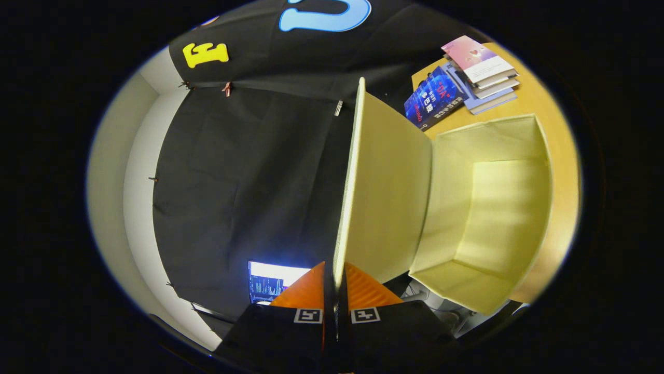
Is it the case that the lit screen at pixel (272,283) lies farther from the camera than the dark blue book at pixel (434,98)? yes
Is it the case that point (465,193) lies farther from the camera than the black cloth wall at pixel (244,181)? no
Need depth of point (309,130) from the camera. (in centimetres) roughly 85.3 cm
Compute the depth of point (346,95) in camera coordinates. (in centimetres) roughly 83.2 cm
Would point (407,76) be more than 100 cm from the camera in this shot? no
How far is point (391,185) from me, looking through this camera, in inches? roughly 7.3 in
